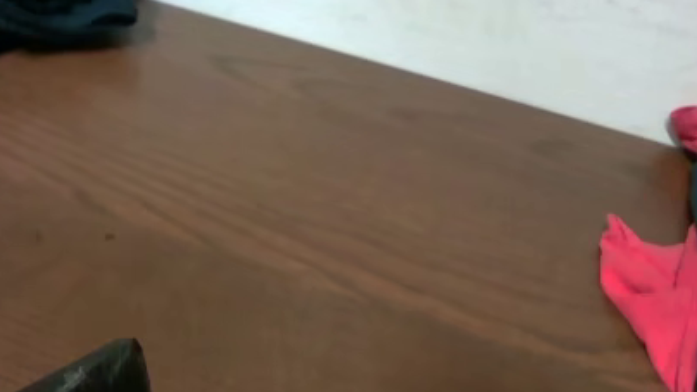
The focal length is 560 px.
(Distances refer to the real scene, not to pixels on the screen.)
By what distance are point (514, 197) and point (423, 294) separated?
5.70 inches

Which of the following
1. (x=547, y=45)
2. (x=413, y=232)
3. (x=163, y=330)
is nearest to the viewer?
(x=163, y=330)

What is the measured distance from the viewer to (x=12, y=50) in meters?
0.54

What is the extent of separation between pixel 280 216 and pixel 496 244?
15.3cm

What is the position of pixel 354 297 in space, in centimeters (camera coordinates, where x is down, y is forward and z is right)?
(6.1, 34.0, 0.5)

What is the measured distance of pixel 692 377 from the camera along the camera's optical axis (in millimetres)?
297

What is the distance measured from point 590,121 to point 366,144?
0.869 feet

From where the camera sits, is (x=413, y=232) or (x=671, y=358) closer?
(x=671, y=358)

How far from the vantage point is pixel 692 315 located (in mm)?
326

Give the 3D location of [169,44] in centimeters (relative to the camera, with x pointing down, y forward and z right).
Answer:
(-15.8, 60.0, -18.2)

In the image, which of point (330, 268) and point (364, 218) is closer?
point (330, 268)

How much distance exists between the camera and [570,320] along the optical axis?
13.45 inches

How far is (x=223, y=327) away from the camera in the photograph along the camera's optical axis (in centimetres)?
31.3

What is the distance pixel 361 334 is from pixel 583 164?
0.997ft

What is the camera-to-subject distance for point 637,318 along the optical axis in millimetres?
333

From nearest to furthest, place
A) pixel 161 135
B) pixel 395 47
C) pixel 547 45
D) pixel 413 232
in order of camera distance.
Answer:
1. pixel 413 232
2. pixel 161 135
3. pixel 547 45
4. pixel 395 47

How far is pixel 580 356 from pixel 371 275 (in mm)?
135

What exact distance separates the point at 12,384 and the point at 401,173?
0.28m

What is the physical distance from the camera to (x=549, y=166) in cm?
49.4

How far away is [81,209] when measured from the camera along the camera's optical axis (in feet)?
1.24

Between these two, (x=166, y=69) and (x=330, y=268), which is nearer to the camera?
(x=330, y=268)

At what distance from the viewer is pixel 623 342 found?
0.33 meters

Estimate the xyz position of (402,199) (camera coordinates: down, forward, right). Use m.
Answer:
(0.002, 0.426, 0.043)
